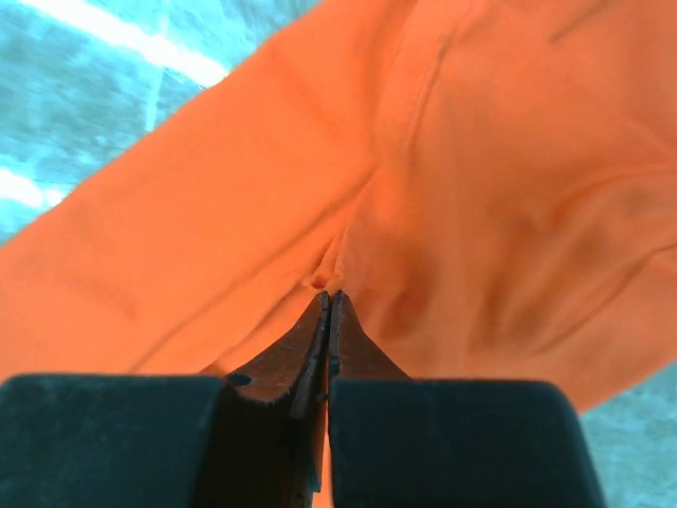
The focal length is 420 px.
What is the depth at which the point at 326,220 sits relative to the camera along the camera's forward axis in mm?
182

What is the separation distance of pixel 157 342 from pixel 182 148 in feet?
0.287

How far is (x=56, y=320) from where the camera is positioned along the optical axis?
0.189 metres

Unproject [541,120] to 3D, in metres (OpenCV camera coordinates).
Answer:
(0.082, -0.055, 0.174)

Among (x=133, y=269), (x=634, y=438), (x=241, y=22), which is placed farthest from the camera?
(x=634, y=438)

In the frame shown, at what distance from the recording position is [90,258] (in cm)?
18.3

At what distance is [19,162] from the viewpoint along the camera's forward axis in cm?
16.9

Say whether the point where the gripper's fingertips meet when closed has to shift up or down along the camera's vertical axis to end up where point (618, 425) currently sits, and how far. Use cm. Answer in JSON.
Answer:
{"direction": "down", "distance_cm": 8.1}

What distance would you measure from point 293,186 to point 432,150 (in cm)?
6.0

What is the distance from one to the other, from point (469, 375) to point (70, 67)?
0.715ft

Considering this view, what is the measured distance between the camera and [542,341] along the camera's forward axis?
0.198m

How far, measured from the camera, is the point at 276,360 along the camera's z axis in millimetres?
87

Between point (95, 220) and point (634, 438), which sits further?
point (634, 438)

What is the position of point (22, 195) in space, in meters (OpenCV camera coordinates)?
(-0.137, -0.024, 0.173)

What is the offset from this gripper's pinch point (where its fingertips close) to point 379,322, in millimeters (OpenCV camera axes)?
(20, 13, 39)

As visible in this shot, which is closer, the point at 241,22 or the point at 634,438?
the point at 241,22

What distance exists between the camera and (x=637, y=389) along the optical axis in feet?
0.748

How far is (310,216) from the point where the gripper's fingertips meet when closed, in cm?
4.7

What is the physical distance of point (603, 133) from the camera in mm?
177

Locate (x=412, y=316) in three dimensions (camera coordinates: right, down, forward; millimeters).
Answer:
(29, 29, 188)

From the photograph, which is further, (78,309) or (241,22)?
(78,309)

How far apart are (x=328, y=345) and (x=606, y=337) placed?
0.554 ft

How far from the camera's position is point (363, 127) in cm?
17.4

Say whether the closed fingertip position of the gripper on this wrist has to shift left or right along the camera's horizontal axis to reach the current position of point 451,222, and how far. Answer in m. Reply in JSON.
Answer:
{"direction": "right", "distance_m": 0.050}

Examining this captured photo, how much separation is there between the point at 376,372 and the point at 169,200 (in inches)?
5.32

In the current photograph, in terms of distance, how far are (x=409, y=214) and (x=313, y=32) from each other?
8.2cm

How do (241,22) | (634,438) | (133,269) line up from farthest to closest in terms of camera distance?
(634,438) → (133,269) → (241,22)
